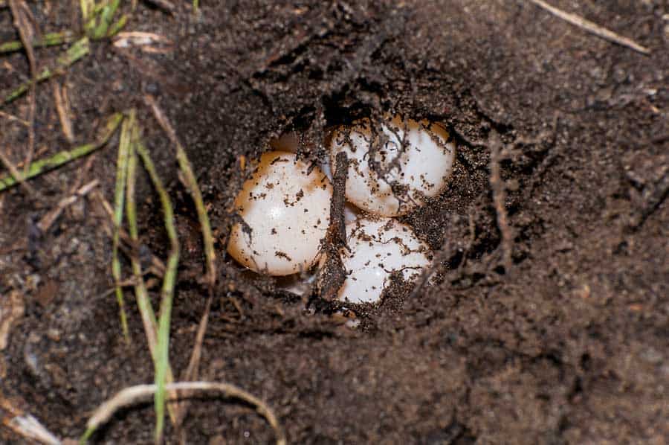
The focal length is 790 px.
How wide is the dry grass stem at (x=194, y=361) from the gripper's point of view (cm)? 0.2 cm
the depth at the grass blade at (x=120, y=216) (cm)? 16.0 cm
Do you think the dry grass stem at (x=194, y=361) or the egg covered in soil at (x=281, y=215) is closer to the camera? the dry grass stem
